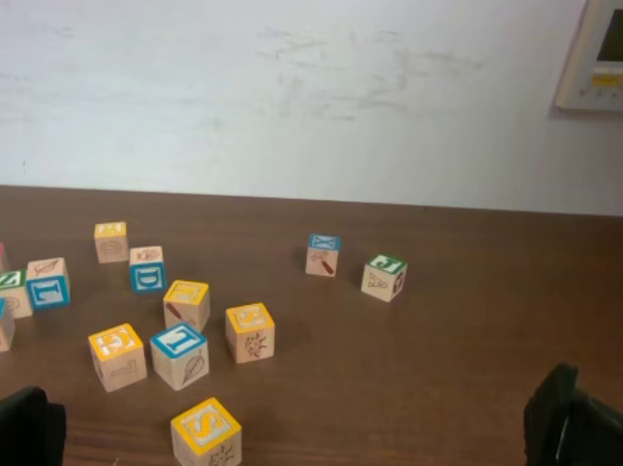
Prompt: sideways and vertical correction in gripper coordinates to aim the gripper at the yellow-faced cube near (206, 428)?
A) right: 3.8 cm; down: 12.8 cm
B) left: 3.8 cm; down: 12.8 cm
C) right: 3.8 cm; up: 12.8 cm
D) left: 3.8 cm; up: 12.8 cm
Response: B) left: 3.8 cm; down: 12.8 cm

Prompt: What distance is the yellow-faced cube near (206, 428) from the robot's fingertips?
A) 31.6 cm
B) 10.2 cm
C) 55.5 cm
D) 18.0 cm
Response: D) 18.0 cm

